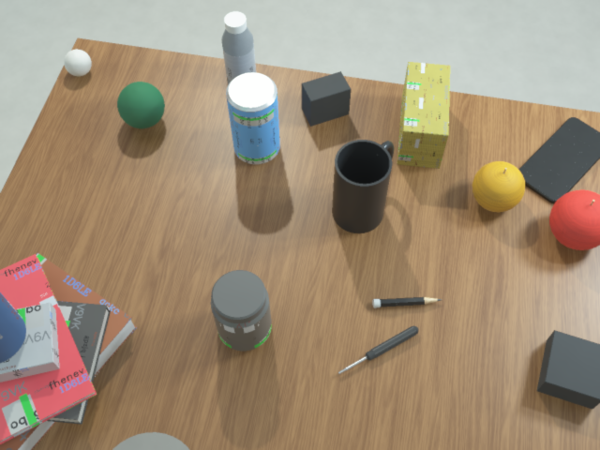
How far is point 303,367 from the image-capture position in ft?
2.794

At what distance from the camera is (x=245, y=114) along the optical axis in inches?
35.83

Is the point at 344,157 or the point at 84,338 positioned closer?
the point at 84,338

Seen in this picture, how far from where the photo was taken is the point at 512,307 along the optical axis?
89.0 cm

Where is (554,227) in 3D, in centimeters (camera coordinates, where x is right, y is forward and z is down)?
(32.4, 90.6, 0.3)

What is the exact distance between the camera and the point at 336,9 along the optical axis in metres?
2.304

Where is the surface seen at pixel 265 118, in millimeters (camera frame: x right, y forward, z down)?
(-44, 923, -138)

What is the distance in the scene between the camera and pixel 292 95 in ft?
3.516

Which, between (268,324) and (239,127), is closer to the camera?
(268,324)

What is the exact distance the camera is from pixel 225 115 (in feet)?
3.452

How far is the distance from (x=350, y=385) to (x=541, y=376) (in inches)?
8.79

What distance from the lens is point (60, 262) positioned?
3.046 ft

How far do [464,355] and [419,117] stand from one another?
31.7cm

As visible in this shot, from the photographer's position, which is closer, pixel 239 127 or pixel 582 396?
pixel 582 396

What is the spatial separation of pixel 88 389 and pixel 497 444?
1.508 ft

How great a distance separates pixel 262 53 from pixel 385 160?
1.412m

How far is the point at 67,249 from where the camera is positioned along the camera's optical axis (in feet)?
3.076
